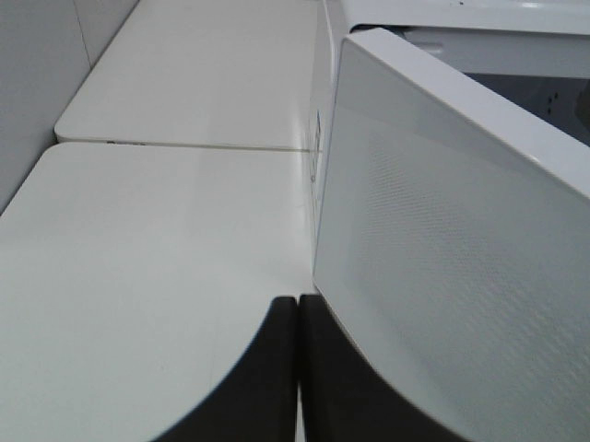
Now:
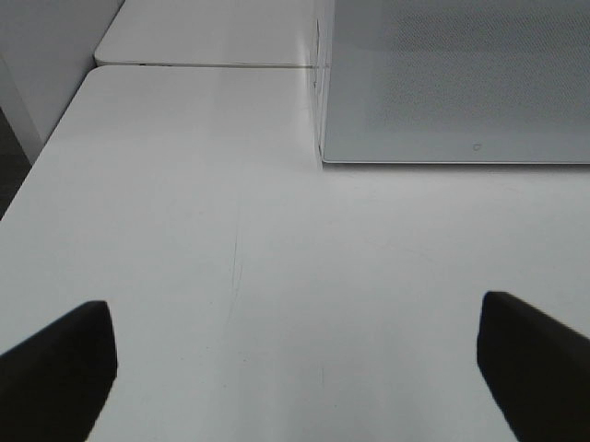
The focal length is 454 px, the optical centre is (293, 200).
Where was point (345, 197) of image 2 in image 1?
hidden
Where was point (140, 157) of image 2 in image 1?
[94, 272]
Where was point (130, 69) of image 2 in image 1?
[95, 148]
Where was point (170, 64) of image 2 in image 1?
[143, 143]
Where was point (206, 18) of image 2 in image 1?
[190, 86]
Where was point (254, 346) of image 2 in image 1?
out of view
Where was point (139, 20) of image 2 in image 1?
[113, 86]
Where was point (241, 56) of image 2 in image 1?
[228, 134]
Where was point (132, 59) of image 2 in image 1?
[99, 134]
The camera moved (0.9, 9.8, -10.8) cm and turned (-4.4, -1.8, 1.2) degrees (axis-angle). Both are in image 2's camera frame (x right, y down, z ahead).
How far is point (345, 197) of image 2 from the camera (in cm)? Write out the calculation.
Same point in image 1: hidden, so can't triangulate
Depth by eye ≈ 53.3 cm
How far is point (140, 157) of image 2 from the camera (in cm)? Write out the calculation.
Same point in image 1: (94, 272)
Lens distortion: small
Without the rotation = (94, 272) rotated by (4.4, 1.8, -1.2) degrees = (114, 240)
Shift in y = 240 - 157 = 83 px
Pixels from centre = 240 - 200 = 40 px
Depth = (focal length * move down - pixels from centre * move ahead) / shift = (454 * 9.8 - 40 * (-10.8)) / 83 = (4449.2 - (-432)) / 83 = 4881.2 / 83 = 58.8 cm
